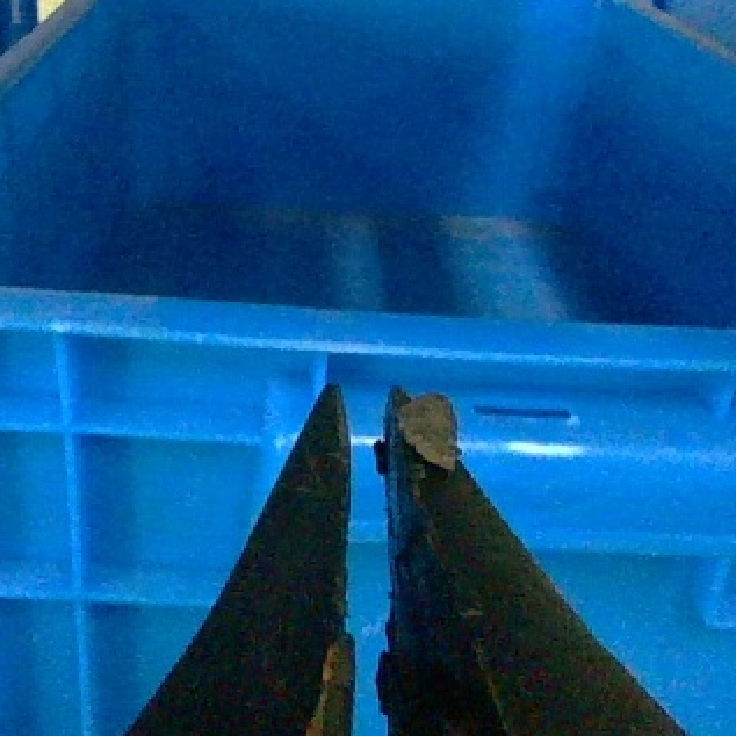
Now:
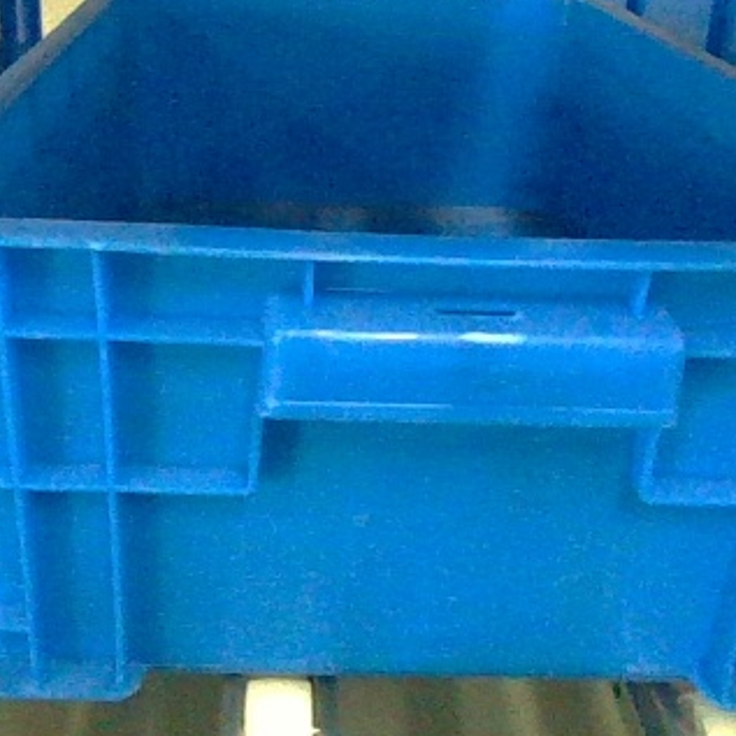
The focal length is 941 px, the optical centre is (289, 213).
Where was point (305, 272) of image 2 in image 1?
[315, 360]
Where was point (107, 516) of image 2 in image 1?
[74, 628]
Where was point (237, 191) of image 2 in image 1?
[238, 195]
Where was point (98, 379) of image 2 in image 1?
[64, 474]
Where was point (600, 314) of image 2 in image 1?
[673, 419]
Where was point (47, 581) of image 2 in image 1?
[4, 693]
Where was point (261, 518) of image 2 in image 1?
hidden
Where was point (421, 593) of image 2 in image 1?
hidden
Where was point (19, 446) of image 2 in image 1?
out of view
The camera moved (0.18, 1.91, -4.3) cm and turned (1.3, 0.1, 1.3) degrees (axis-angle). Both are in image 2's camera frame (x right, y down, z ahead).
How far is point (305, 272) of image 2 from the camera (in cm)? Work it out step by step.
In image 1: (315, 360)
Lens distortion: small
Corrected for the turn = (315, 360) rotated by (-1.3, -0.1, -1.3) degrees = (317, 381)
Disparity in y = 381 − 272 = 109 px
Pixels from centre = 381 − 213 = 168 px
Depth = (focal length × move down − pixels from centre × move ahead) ÷ disparity = (941 × 1.91 − 168 × (-4.3)) ÷ 109 = (1797.31 − (-722.4)) ÷ 109 = 2519.71 ÷ 109 = 23.1 cm
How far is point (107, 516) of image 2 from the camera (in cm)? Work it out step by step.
In image 1: (74, 628)
Lens distortion: small
Corrected for the turn = (74, 628) rotated by (-1.3, -0.1, -1.3) degrees = (80, 659)
Disparity in y = 659 − 516 = 143 px
Pixels from centre = 659 − 213 = 446 px
Depth = (focal length × move down − pixels from centre × move ahead) ÷ disparity = (941 × 1.91 − 446 × (-4.3)) ÷ 143 = (1797.31 − (-1917.8)) ÷ 143 = 3715.11 ÷ 143 = 26.0 cm
